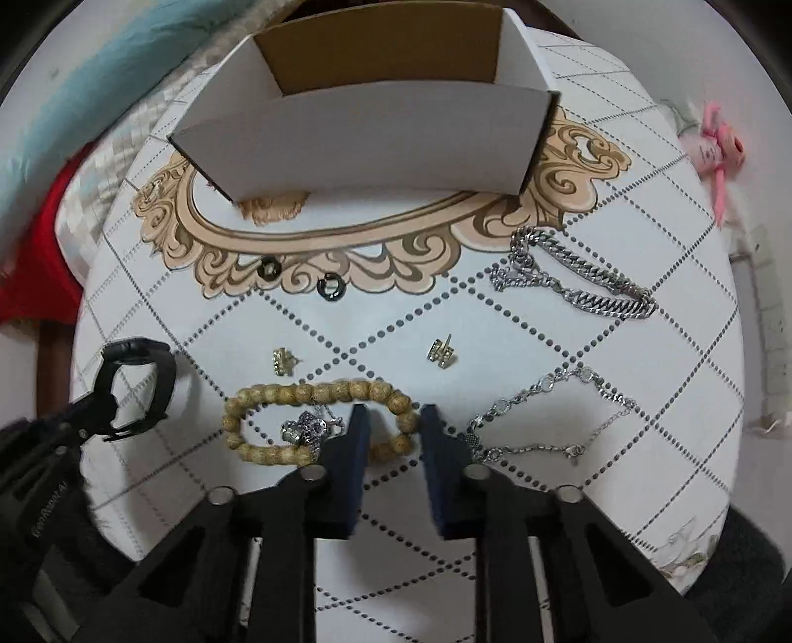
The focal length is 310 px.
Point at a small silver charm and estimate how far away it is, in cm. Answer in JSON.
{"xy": [441, 353], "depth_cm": 13.1}
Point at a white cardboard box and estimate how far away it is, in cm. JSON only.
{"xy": [394, 94], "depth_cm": 8.6}
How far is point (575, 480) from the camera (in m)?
0.11
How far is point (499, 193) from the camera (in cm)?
14.1
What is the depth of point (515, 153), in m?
0.11
